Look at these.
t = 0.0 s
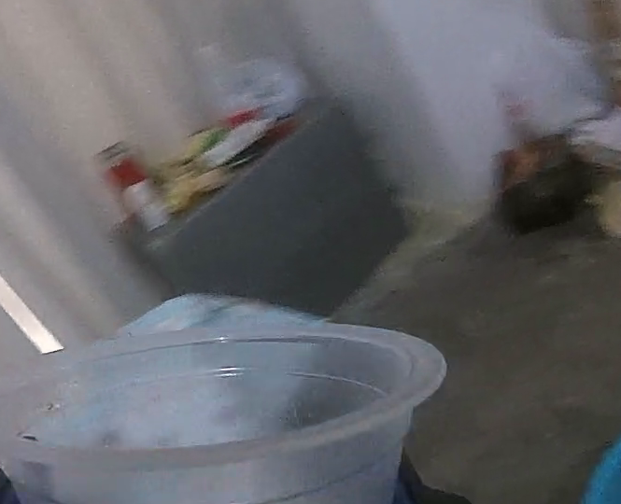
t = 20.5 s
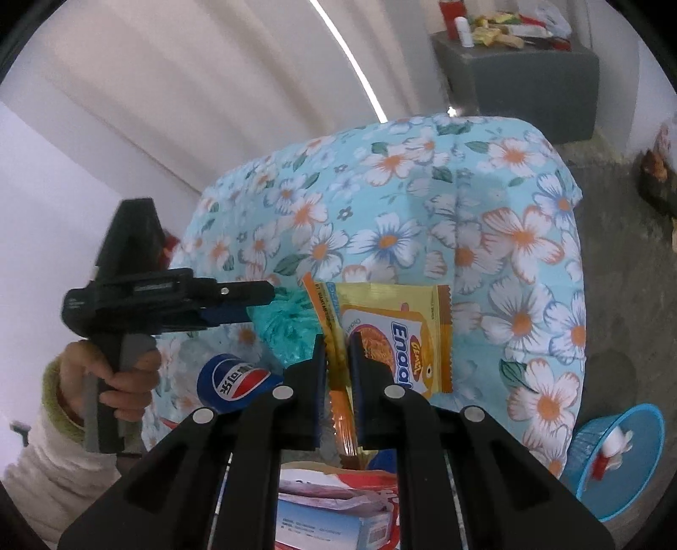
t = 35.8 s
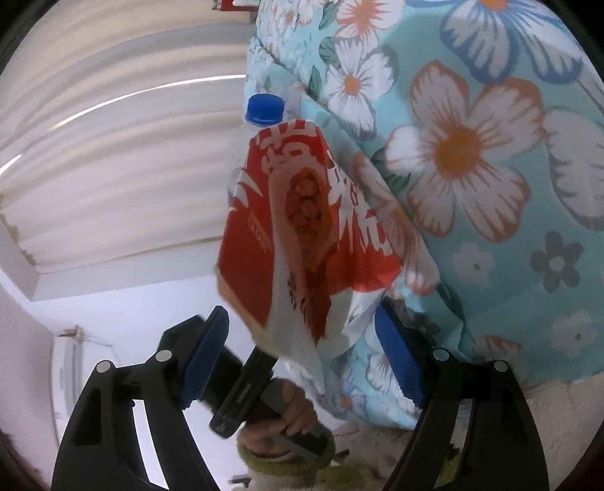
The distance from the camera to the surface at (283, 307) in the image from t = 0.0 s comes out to 1.3 m.
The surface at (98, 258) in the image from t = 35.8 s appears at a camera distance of 1.3 m.
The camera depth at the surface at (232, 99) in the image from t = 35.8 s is 1.0 m.
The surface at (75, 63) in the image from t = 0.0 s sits 1.3 m from the camera.
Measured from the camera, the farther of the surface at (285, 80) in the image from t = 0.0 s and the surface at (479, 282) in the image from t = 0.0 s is the surface at (285, 80) in the image from t = 0.0 s.
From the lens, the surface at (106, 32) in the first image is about 1.3 m away.
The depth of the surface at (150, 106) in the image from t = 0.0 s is 1.4 m.
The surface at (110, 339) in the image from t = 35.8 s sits 1.3 m from the camera.
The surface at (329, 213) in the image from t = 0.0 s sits 1.3 m from the camera.
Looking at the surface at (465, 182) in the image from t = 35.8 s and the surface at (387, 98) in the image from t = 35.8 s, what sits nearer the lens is the surface at (465, 182) in the image from t = 35.8 s.
